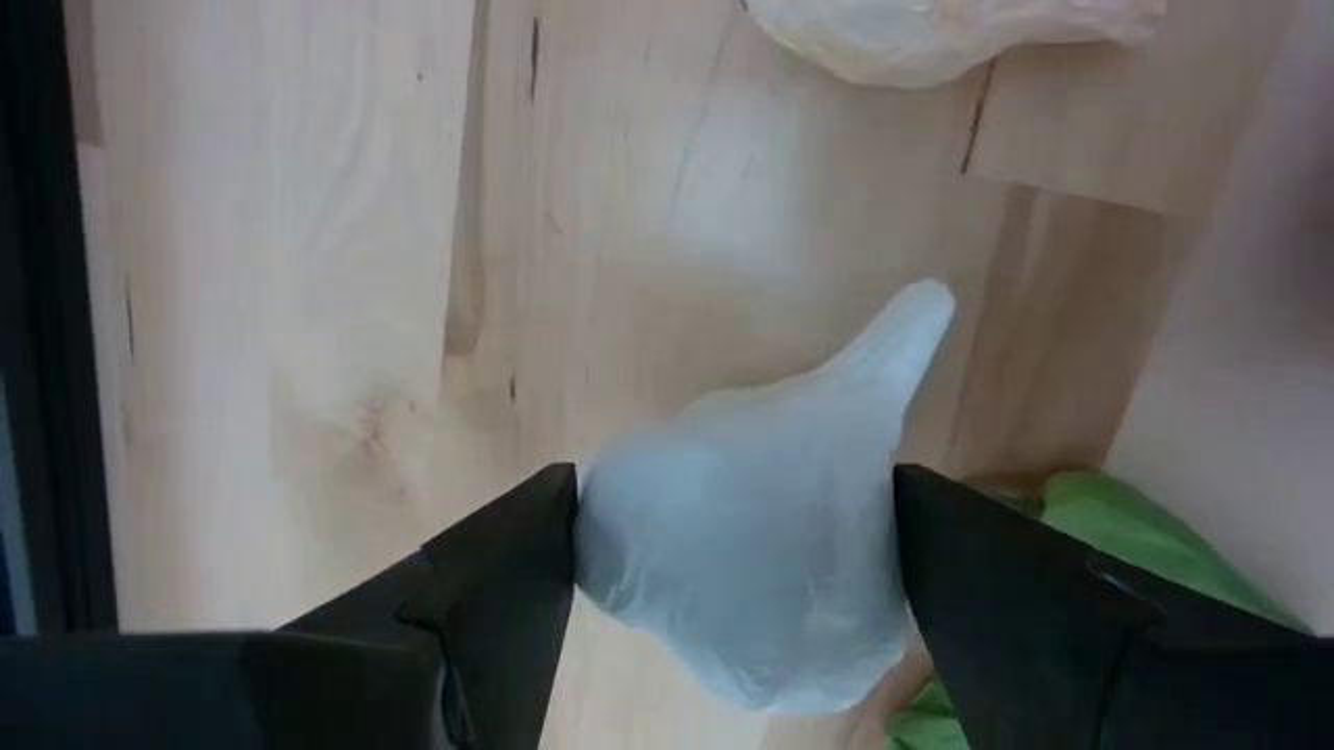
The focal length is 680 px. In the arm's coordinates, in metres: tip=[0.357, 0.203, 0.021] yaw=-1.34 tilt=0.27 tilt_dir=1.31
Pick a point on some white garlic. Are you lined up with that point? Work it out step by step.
White garlic: at (761, 530)
Spot straight below the gripper: (736, 500)
Gap right in the image ≈ 0.005 m
Gap up in the image ≈ 0.000 m
Image right, in the arm's axes = (cos(yaw), sin(yaw)) = (cos(-1.34), sin(-1.34)) = (0.229, -0.973)
Image up, in the arm's axes = (-sin(yaw), cos(yaw)) = (0.973, 0.229)
Move = gap right × image right + gap up × image up = 0.005 × (0.229, -0.973) + 0.000 × (0.973, 0.229) = (0.001, -0.005) m
Target = tip + move = (0.357, 0.203) + (0.001, -0.005) = (0.358, 0.198) m
Length of the move = √(0.001² + (-0.005)²) = 0.005 m
Lined up (within 0.02 m)? 0.005 < 0.02, so yes
